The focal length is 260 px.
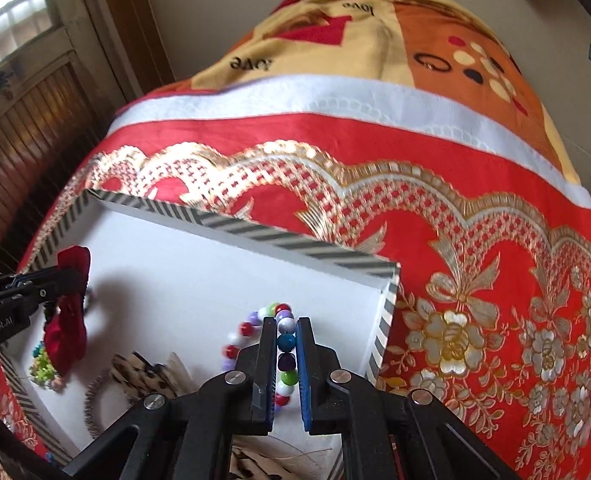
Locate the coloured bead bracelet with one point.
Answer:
(260, 318)

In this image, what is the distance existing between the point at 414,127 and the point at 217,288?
0.21 meters

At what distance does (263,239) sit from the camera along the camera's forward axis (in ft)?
0.59

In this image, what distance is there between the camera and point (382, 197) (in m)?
0.19

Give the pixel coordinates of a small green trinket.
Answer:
[43,365]

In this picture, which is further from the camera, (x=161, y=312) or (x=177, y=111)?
(x=177, y=111)

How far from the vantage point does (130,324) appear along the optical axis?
0.17 m

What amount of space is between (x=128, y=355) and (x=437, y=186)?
276 millimetres

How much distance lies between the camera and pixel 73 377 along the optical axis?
13.8 centimetres

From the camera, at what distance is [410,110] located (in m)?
0.20

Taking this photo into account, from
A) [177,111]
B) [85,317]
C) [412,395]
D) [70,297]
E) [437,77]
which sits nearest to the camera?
[412,395]

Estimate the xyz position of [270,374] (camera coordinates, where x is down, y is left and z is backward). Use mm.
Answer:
(44, 8, -78)

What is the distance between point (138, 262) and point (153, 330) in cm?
7.0

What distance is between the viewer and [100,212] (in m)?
0.24

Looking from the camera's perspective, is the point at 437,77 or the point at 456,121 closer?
the point at 456,121

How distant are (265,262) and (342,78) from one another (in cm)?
18.7

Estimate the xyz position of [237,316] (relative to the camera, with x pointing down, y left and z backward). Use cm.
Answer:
(5.1, 3.9, -16.8)

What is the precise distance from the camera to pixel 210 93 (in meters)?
0.26

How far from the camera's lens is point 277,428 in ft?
0.40
